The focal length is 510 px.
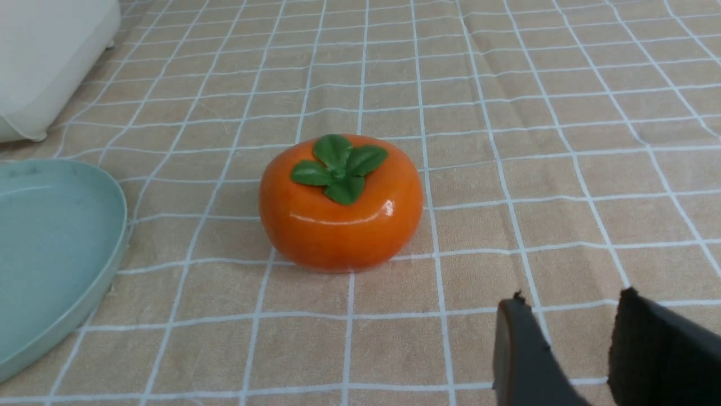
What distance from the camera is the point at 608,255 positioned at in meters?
0.272

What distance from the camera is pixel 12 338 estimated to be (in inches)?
10.60

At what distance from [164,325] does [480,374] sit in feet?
0.533

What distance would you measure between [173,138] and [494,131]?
0.802 ft

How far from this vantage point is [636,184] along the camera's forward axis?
1.013 feet

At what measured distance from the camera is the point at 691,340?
0.292ft

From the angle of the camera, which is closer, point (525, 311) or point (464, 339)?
point (525, 311)

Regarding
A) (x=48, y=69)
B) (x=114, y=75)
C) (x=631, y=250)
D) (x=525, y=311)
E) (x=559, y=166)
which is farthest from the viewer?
(x=114, y=75)

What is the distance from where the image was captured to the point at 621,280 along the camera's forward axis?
260mm

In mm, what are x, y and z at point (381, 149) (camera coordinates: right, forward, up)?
(5, 264, 32)

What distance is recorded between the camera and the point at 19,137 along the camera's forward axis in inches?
15.23

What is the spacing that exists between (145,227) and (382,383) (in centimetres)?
18.4

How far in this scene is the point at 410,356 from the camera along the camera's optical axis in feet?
0.791

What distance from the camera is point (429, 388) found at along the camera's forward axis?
228mm

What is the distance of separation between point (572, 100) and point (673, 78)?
0.268 ft

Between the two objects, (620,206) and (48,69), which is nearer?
(620,206)

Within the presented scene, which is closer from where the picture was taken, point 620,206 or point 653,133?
point 620,206

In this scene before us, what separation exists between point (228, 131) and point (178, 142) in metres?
0.039

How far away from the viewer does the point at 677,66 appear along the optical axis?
40.0 centimetres

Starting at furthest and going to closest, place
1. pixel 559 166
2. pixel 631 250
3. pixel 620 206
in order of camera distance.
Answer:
pixel 559 166, pixel 620 206, pixel 631 250

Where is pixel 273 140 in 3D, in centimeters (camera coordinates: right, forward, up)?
(-7.4, 38.5, 5.4)

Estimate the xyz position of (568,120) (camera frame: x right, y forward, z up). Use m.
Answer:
(0.140, 0.363, 0.065)

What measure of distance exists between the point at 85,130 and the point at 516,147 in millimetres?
339
